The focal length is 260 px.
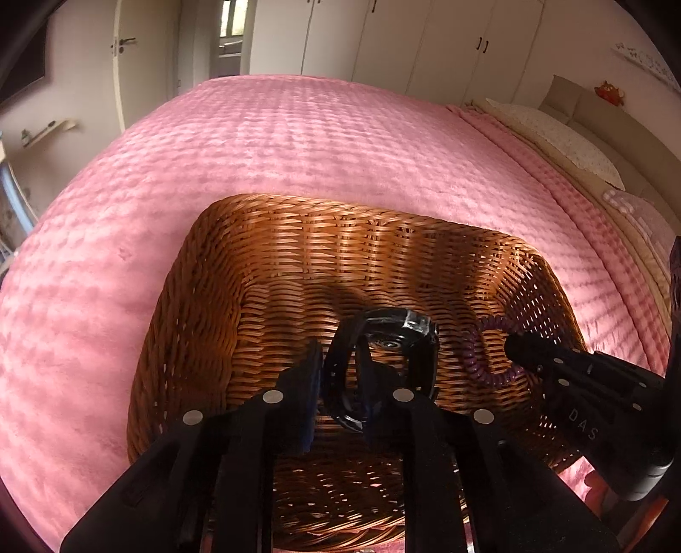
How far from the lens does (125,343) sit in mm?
137

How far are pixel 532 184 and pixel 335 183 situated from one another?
59.9cm

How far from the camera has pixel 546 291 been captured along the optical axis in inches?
7.11

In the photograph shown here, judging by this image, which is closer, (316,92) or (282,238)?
(282,238)

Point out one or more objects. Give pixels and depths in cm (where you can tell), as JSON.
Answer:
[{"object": "pink bedspread", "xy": [298, 141], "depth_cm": 36.2}, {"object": "black wristwatch", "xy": [383, 353]}]

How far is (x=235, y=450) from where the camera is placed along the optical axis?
0.05 metres

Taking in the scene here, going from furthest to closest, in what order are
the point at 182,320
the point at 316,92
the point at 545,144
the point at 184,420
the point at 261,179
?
the point at 545,144
the point at 316,92
the point at 261,179
the point at 182,320
the point at 184,420

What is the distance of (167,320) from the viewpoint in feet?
0.33

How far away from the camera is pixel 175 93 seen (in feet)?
6.60

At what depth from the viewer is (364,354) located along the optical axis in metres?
0.11

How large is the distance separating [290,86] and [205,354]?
0.86m

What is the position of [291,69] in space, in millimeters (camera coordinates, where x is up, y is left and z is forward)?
(1411, 325, 1302)

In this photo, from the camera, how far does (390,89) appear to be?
58.41 inches

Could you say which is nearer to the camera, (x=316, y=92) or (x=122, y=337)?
(x=122, y=337)

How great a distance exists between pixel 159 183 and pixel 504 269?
1.284 feet

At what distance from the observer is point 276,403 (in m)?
0.07

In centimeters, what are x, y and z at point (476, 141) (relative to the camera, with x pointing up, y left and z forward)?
(43.4, -42.3, 64.6)

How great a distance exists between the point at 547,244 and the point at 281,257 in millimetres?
422
